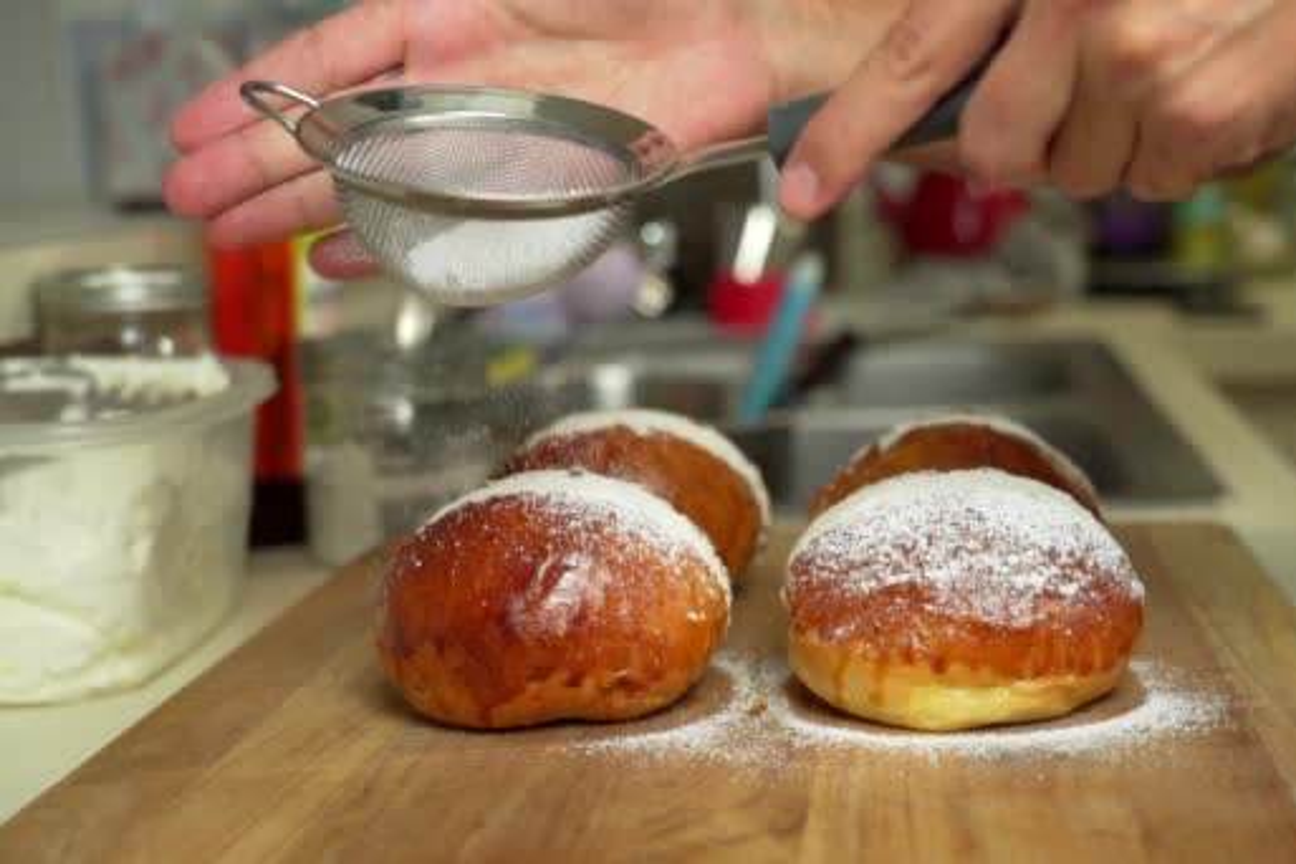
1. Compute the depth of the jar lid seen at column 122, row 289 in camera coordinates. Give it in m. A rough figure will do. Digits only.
1.18
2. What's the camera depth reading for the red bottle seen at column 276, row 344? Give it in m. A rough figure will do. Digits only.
1.35
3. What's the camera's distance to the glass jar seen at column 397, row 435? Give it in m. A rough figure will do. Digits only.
1.23
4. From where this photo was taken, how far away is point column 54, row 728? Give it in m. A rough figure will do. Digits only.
1.03
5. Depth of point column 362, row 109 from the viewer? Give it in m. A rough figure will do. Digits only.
1.04
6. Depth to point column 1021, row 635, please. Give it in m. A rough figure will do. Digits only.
0.99
